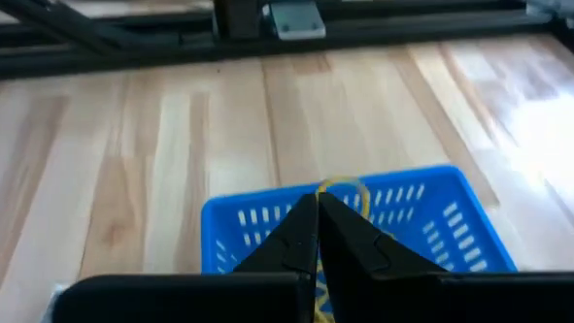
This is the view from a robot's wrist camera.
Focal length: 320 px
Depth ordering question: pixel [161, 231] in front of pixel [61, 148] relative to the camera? Yes
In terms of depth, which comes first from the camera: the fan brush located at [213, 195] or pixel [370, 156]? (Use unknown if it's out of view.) unknown
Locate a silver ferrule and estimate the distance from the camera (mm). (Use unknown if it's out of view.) unknown
